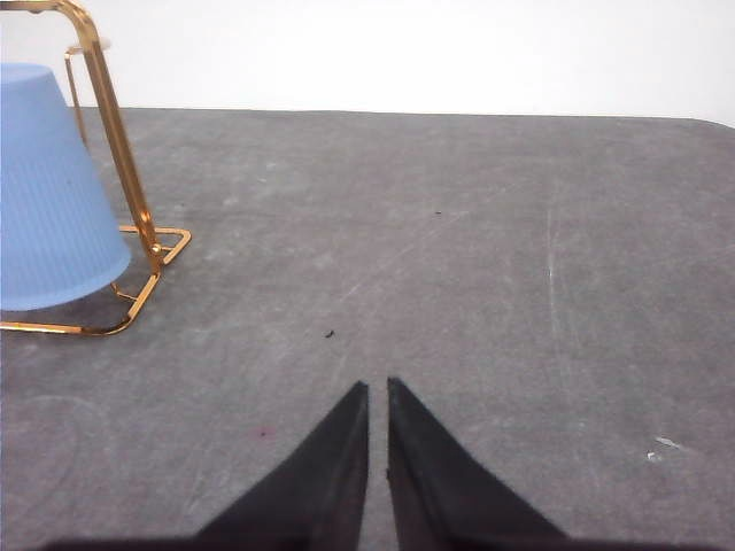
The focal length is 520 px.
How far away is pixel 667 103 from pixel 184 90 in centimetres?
62.4

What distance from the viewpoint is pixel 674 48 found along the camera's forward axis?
629 mm

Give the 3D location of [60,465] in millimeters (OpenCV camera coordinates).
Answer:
(-144, 87, 236)

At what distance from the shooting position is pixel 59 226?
0.262 m

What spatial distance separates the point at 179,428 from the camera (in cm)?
25.4

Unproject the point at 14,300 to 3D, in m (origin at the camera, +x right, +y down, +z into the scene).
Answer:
(-0.184, 0.013, 0.264)

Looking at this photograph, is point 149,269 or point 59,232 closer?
point 59,232

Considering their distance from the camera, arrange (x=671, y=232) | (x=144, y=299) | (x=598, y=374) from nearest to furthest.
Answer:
(x=598, y=374)
(x=144, y=299)
(x=671, y=232)

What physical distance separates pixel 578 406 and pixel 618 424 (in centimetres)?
2.0

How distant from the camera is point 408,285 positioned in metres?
0.356

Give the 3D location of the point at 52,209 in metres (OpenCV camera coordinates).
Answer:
(-0.161, -0.032, 0.258)

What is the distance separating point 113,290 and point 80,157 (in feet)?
0.353

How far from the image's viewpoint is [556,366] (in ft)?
0.957

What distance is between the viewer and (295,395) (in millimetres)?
273

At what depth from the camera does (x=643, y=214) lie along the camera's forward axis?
447 millimetres

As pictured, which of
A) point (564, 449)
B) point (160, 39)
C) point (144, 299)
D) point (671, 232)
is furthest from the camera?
point (160, 39)

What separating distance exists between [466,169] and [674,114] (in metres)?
0.340

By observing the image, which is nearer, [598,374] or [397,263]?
[598,374]

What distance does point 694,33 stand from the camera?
618mm

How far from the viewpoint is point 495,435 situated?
0.252 m

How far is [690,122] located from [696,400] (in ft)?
1.697

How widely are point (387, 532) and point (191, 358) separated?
0.490ft

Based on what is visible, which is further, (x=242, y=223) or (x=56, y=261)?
(x=242, y=223)
